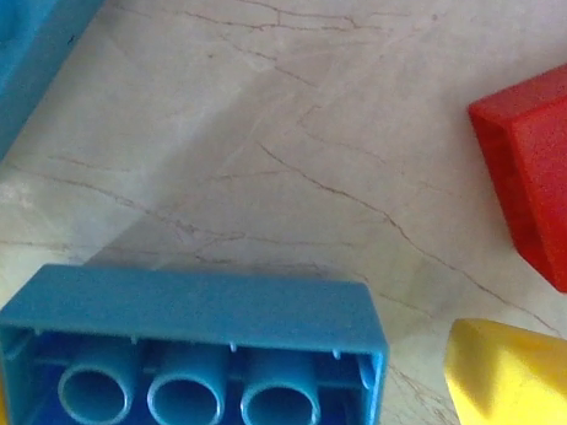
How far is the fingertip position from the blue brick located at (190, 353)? 1.6 centimetres
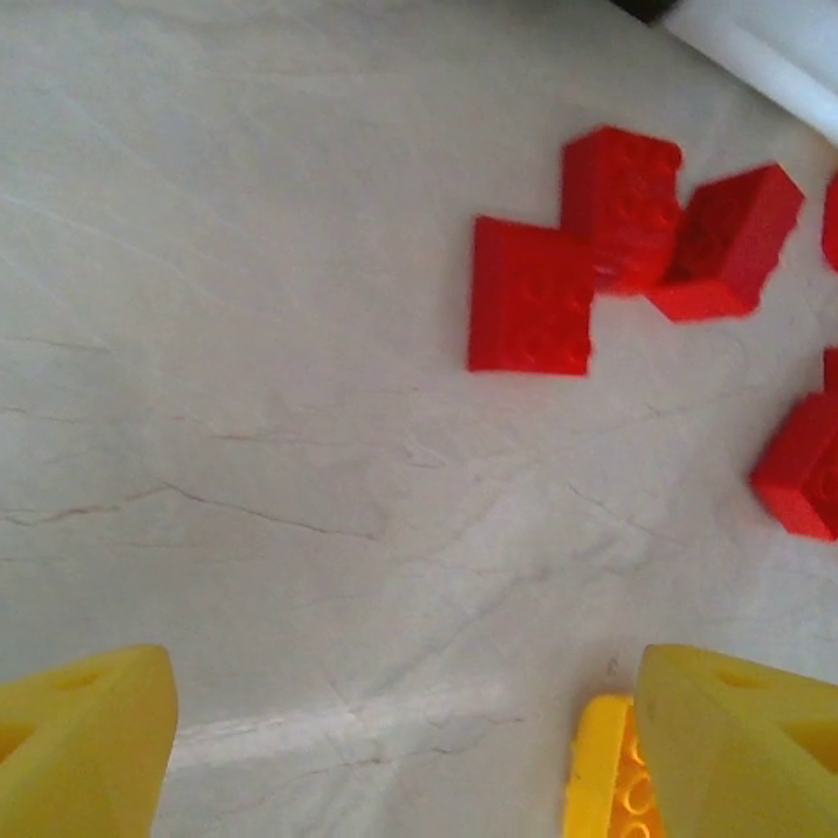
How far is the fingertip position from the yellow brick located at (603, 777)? 15.9 centimetres
